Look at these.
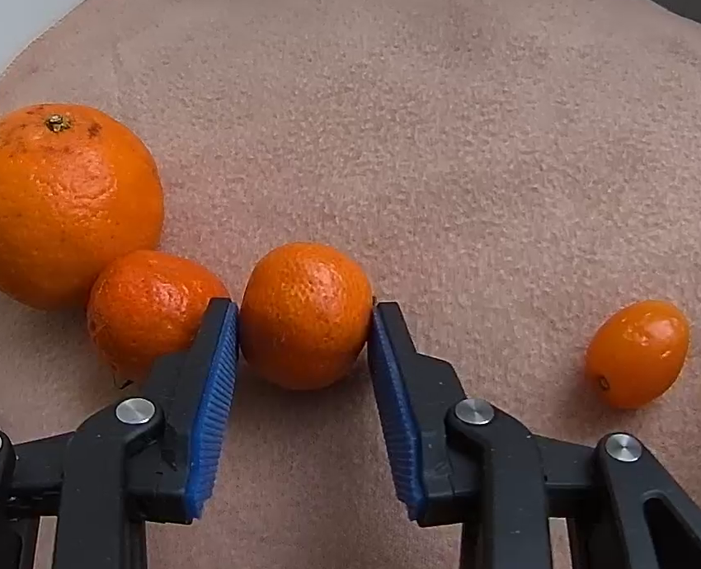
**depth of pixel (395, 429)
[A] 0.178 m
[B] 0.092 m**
B

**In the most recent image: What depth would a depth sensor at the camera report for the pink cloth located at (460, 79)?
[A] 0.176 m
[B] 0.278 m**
A

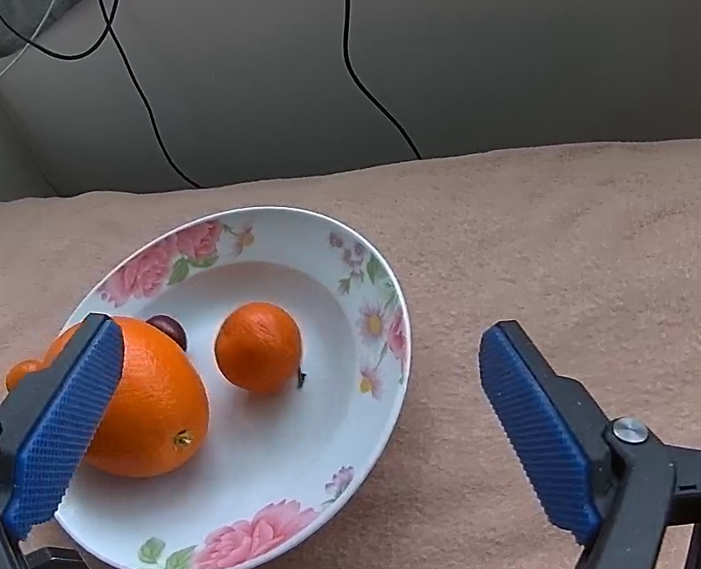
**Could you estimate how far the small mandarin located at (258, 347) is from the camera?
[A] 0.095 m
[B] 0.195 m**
B

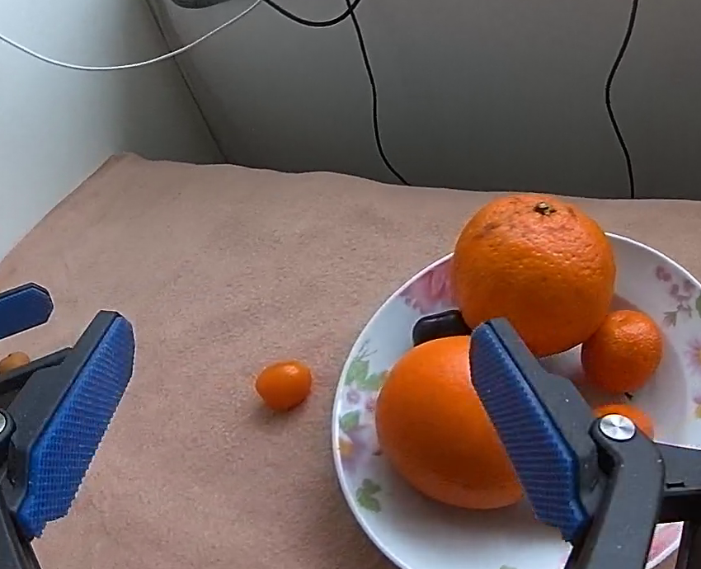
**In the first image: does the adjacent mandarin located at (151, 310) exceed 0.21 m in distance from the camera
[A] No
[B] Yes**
A

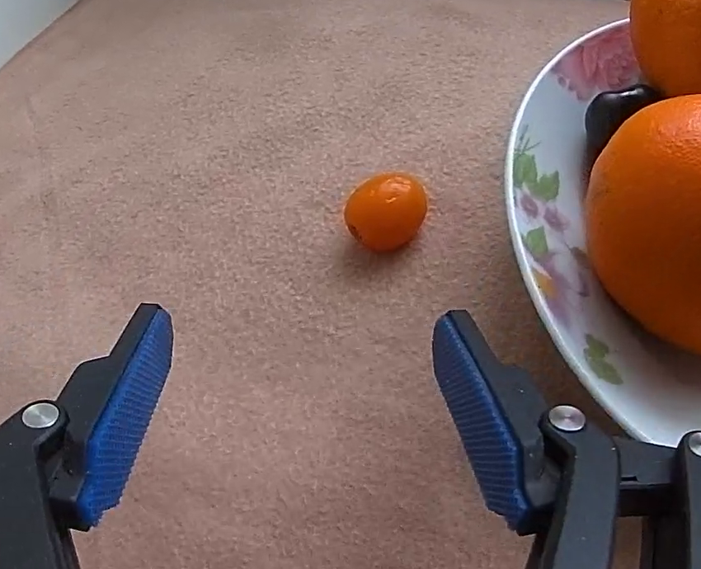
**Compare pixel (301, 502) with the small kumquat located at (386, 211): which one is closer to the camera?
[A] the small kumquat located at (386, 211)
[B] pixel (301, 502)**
B

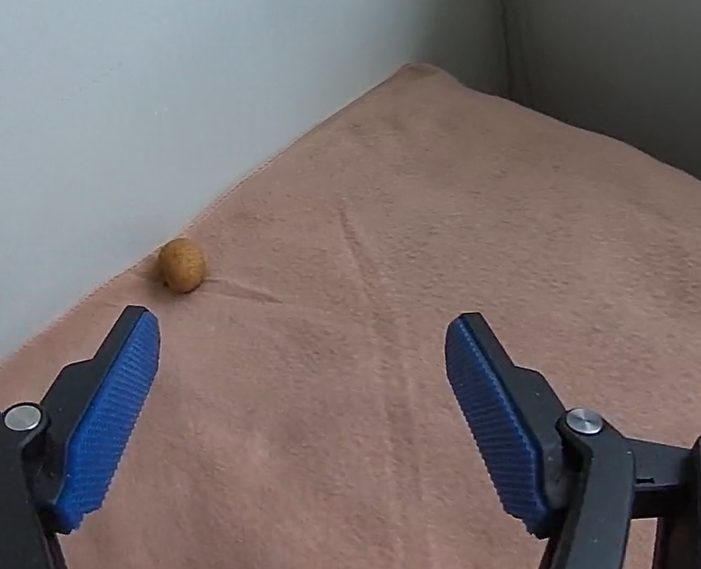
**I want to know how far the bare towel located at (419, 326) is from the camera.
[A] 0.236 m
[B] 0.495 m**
A

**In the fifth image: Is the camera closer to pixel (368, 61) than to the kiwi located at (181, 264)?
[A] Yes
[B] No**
B

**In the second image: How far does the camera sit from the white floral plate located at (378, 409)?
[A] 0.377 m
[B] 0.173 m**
B

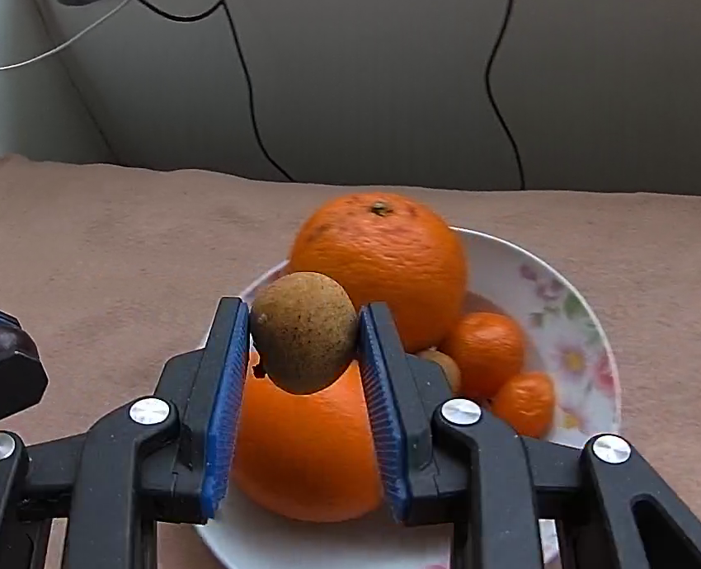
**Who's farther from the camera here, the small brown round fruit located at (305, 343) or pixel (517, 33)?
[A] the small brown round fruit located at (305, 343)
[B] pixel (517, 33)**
B

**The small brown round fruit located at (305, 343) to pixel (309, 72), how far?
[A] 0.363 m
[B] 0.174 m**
A

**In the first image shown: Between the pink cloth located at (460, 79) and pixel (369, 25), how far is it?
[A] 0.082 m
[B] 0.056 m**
B

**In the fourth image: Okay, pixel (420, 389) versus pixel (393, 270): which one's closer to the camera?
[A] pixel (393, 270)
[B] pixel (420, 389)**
B

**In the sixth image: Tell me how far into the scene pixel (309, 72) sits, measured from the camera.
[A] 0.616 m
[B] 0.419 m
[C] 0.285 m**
B

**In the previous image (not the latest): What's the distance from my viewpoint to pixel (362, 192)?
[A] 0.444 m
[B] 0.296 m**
B

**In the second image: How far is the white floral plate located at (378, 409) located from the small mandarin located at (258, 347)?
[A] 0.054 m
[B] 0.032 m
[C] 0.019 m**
A

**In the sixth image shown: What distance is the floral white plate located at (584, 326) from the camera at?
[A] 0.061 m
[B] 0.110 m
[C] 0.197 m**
C

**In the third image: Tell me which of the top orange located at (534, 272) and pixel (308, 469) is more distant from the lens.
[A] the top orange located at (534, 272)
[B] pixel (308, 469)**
B

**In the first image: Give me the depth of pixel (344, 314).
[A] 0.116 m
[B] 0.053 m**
A

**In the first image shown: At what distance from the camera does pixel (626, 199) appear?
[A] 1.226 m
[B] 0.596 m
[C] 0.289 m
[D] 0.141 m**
D

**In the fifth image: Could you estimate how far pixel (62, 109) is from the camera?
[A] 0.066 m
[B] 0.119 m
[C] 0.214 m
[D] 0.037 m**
C

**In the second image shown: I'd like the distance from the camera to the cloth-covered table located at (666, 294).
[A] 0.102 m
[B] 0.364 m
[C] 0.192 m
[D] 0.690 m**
C

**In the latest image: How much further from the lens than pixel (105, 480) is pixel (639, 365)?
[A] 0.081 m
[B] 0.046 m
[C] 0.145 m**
C

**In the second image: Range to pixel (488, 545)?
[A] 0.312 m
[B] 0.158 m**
B

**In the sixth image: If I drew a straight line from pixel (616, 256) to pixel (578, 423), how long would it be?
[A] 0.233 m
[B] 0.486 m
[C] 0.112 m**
C

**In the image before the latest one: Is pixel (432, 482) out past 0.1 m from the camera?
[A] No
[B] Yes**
B

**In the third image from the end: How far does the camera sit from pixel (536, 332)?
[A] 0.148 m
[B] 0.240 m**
A

